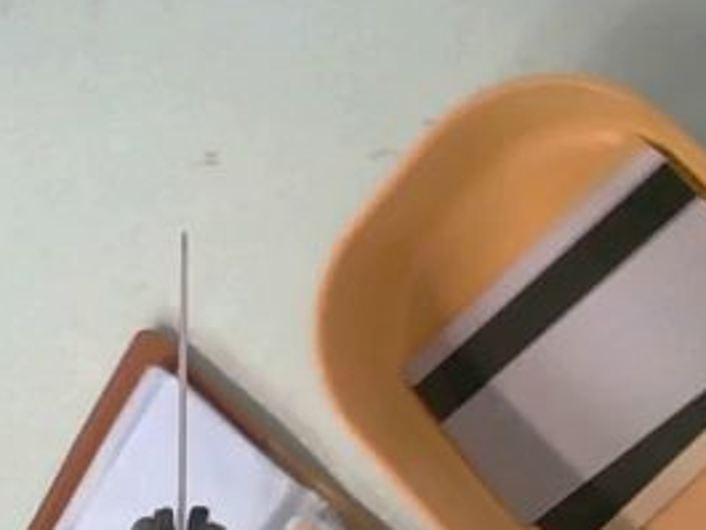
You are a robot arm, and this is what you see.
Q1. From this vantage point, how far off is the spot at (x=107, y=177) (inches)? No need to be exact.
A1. 14 inches.

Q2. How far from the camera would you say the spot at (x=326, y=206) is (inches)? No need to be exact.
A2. 13 inches.

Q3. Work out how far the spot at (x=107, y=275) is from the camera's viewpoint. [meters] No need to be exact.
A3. 0.37 meters.

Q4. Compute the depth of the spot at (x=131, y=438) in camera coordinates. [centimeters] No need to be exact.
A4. 35 centimeters.

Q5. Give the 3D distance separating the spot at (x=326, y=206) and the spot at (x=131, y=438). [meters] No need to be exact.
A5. 0.09 meters.

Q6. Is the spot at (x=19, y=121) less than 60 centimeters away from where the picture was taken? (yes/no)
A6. Yes.

